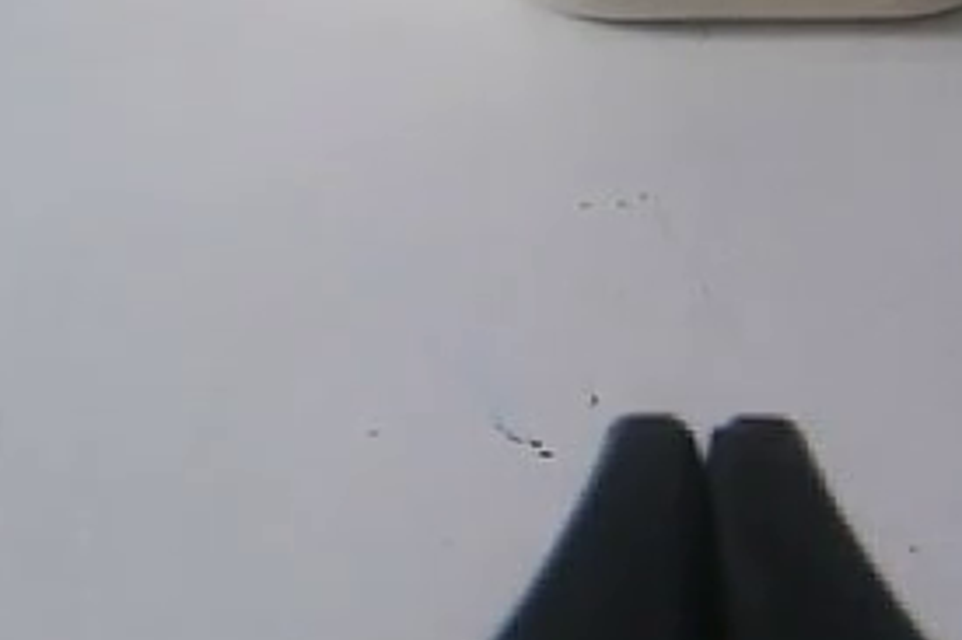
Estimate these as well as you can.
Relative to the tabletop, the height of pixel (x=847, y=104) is 0.0 cm.
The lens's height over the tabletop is 24.7 cm.
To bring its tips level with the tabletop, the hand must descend 15.1 cm.
